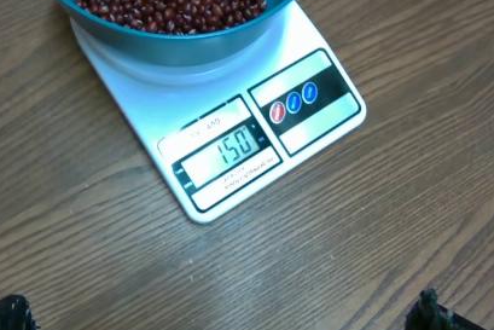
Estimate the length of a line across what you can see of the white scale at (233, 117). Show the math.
True span ~ 15.1 cm
Edge pixels: (133, 127), (307, 16)
Span in pixels = sqrt((307 - 133)**2 + (127 - 16)**2) = 206 px
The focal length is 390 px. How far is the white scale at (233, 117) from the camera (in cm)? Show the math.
Depth = focal length * true span / span in pixels = 390 * 15.1 / 206 = 28.6 cm
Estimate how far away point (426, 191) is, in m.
0.292
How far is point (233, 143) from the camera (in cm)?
26.6
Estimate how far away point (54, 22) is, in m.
0.292
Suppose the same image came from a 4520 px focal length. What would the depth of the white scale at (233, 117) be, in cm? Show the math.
Depth = focal length * true span / span in pixels = 4520 * 15.1 / 206 = 331.3 cm
